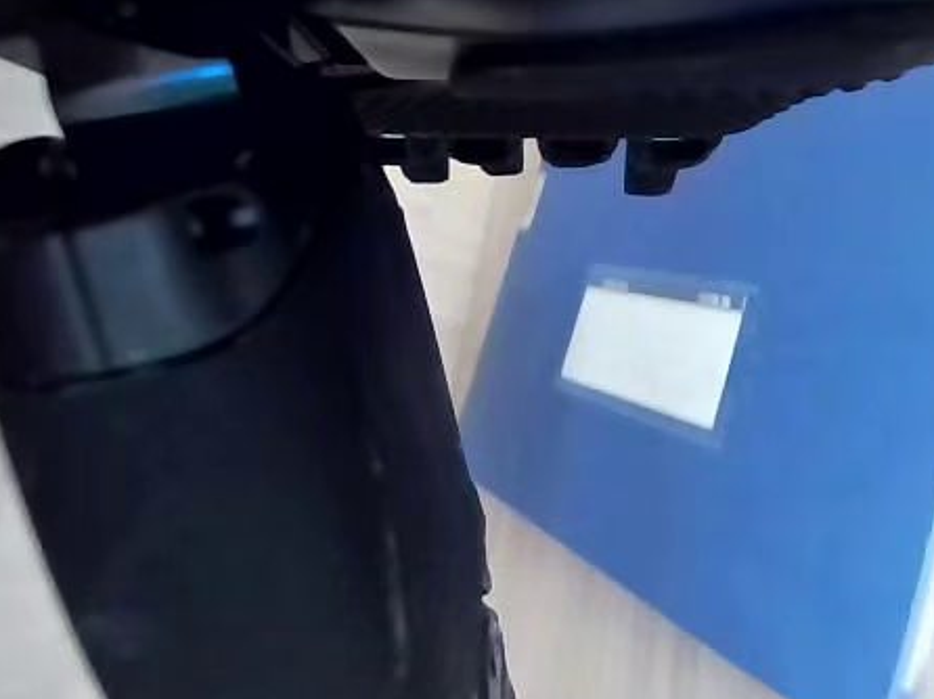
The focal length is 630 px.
Q: For a 0.7 inches opening, is the white label narrow enough? Return a boolean.
A: False
Q: What's nearer the camera in this picture, the white label or the folder?
A: The folder.
